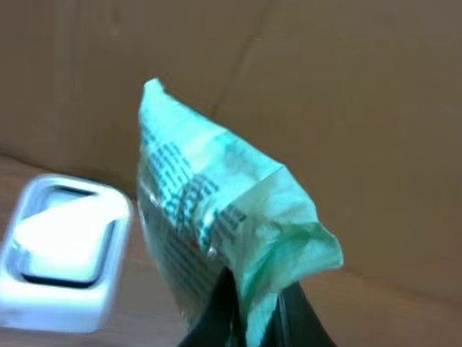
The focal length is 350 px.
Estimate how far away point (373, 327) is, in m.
0.469
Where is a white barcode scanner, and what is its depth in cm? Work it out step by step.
Location: (57, 251)
Opposite edges: (41, 330), (74, 178)
Apparent span = √((74 − 41)² + (330 − 178)²) = 156 px
Physical span ≈ 14.2 cm
Distance = focal length × physical span ÷ apparent span = 350 × 14.2 ÷ 156 = 31.9 cm
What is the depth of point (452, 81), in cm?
27.7
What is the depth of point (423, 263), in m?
0.495
